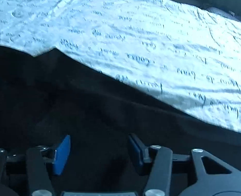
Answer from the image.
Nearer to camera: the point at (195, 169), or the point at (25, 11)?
The point at (195, 169).
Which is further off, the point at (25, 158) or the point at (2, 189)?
The point at (25, 158).
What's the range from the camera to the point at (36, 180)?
Approx. 2.4 in.
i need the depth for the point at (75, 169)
Approx. 5.5 in.
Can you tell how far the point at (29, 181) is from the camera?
Approx. 2.3 in.
